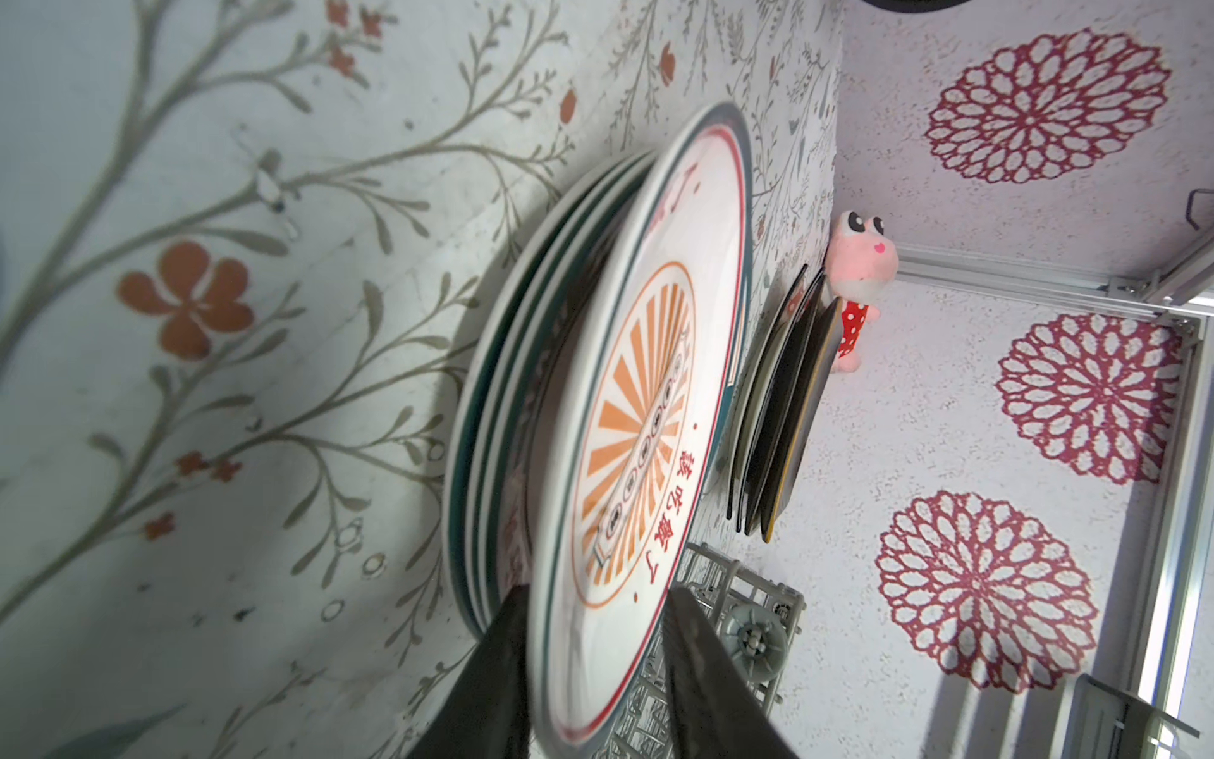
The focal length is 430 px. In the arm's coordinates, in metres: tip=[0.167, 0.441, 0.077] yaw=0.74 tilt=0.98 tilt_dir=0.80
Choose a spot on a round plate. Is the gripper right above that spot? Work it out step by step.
Round plate: pixel (647, 396)
Going straight down, the gripper lands at: (440, 511)
Gap right in the picture ~ 0.067 m
Gap up in the picture ~ 0.014 m
Picture right, in the arm's axes = (cos(yaw), sin(yaw)) = (cos(0.74), sin(0.74)) = (0.738, 0.674)
Picture up, in the arm's axes = (-sin(yaw), cos(yaw)) = (-0.674, 0.738)
Move = gap right * picture right + gap up * picture up = 0.067 * (0.738, 0.674) + 0.014 * (-0.674, 0.738) = (0.040, 0.055) m
New position = tip + move = (0.167, 0.441) + (0.040, 0.055) = (0.207, 0.496) m
Length of the move = sqrt(0.040**2 + 0.055**2) = 0.068 m
Lined up (within 0.02 m)? 0.068 >= 0.02, so no
